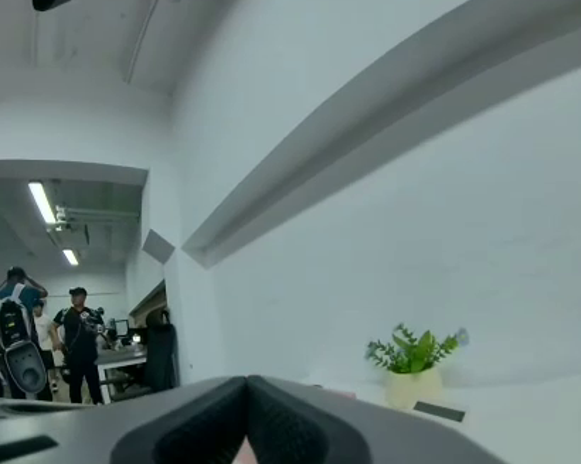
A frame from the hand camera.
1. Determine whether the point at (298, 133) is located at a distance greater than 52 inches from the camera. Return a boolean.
false
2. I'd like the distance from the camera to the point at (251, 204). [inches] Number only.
36.6
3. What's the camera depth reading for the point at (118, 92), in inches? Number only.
55.4
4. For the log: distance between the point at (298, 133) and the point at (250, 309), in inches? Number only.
28.6
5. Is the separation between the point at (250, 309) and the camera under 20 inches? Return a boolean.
false
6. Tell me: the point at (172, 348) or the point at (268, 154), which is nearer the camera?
point at (268, 154)
